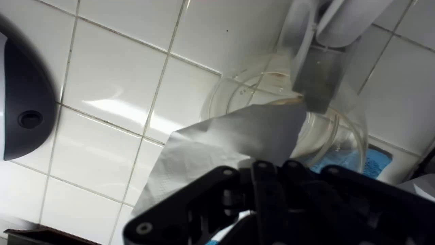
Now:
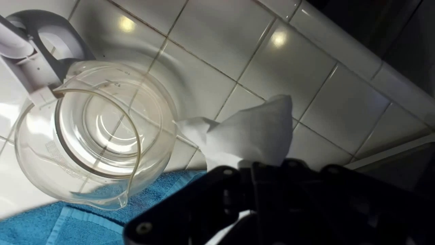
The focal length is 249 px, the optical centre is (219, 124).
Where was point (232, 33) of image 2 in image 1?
out of view
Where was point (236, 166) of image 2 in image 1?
moved
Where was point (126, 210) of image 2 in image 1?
hidden
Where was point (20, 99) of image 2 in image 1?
[146, 93]
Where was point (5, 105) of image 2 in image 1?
[133, 102]
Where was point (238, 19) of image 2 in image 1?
out of view
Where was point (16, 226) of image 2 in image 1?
hidden
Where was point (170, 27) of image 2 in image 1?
out of view
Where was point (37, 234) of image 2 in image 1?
hidden
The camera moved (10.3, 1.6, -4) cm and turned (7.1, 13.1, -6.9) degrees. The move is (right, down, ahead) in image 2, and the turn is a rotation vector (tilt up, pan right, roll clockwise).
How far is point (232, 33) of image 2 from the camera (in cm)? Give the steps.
Same point in image 1: out of view, so can't triangulate
Estimated depth ≈ 33.8 cm
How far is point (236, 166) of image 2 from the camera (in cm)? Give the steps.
Same point in image 1: it moved, so can't triangulate
Estimated depth ≈ 15.1 cm
